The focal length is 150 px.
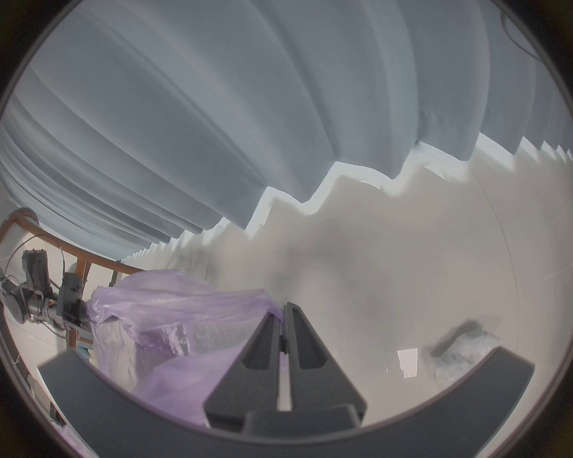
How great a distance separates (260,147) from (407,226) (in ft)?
1.01

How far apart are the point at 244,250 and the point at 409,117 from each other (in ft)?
1.60

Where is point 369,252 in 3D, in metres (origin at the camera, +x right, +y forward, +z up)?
(0.163, 0.273, -0.044)

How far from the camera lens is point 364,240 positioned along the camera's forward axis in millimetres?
288

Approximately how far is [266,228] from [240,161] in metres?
0.20

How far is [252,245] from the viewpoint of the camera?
17.19 inches

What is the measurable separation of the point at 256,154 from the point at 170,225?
1.790 feet

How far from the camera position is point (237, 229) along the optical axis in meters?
0.50

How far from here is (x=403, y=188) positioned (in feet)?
0.91

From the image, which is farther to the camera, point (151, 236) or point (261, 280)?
point (151, 236)

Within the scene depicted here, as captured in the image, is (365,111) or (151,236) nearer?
(365,111)

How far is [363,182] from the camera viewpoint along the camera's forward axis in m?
0.34

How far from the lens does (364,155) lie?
27.9 cm

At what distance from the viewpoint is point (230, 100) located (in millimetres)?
165

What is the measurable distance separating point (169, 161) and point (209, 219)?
0.28 meters

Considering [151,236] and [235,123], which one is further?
[151,236]

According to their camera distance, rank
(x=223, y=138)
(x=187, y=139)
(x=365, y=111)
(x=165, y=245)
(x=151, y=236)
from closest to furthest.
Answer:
(x=365, y=111) → (x=187, y=139) → (x=223, y=138) → (x=151, y=236) → (x=165, y=245)

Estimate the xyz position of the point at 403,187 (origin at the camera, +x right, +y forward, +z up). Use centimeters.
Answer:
(25.9, 28.0, 9.3)

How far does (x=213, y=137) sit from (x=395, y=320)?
1.669ft

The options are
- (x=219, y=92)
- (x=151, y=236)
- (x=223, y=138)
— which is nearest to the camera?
(x=219, y=92)

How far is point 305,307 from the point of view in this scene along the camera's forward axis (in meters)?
0.29

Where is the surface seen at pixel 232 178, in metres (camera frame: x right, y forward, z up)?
(-0.132, 0.365, 0.129)

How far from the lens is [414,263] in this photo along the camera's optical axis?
222 millimetres
